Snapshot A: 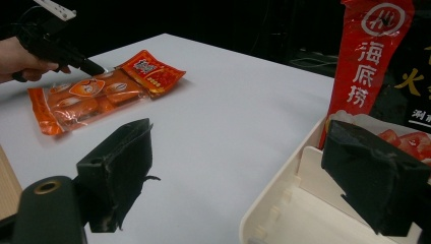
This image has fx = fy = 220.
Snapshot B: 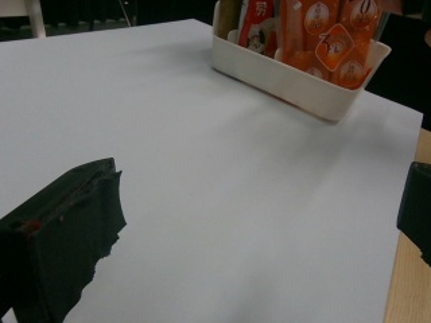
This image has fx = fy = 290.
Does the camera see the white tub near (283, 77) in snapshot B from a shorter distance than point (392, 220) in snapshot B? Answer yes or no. no
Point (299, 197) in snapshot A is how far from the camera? That's 23.1 cm.
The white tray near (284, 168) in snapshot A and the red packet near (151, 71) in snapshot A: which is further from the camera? It's the red packet.
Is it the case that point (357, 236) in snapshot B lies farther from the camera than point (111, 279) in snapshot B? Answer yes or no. yes
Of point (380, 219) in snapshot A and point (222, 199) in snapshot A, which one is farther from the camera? Point (222, 199) in snapshot A, it's more distant.
